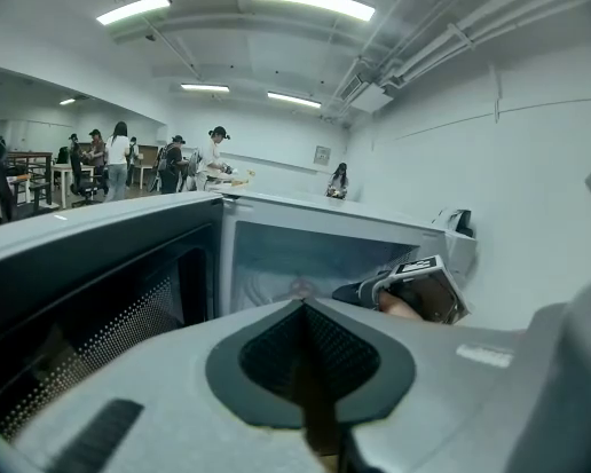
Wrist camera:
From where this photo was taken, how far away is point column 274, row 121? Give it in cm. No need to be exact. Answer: It's roughly 433 cm from the lens.
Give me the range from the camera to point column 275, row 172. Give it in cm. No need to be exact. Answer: Around 489 cm.
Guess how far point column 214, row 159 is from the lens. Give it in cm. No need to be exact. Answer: Maybe 237 cm.
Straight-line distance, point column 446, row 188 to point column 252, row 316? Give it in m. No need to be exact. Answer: The distance is about 2.46 m.
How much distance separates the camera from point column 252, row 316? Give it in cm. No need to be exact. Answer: It's roughly 9 cm from the lens.
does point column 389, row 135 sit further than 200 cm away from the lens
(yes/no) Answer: yes
